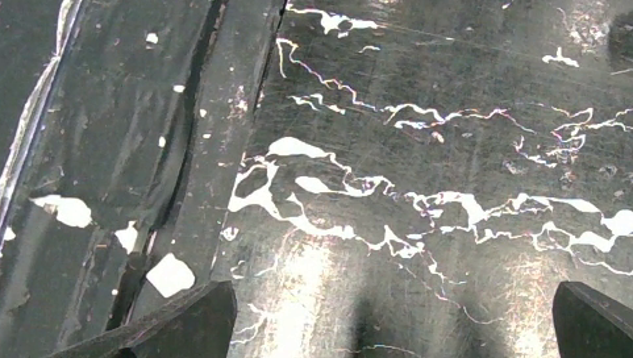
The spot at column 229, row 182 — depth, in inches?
11
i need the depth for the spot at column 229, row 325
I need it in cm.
15
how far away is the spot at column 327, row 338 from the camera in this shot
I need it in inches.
10
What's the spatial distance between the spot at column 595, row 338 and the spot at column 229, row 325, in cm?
9
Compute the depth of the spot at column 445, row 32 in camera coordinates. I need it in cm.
27
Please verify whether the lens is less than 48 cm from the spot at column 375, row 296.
yes
